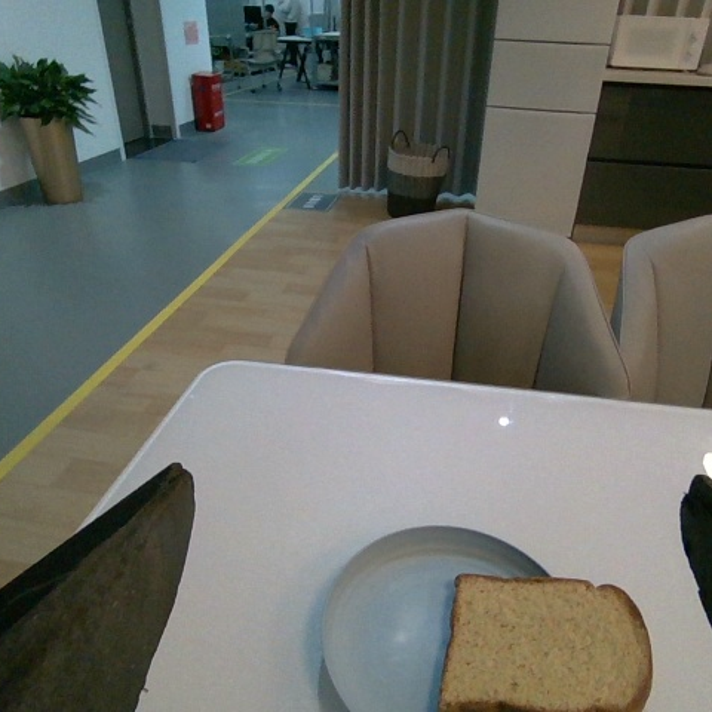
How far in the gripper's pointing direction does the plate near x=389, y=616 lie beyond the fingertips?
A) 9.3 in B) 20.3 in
A) 9.3 in
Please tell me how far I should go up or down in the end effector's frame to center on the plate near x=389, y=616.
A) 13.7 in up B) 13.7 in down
B) 13.7 in down
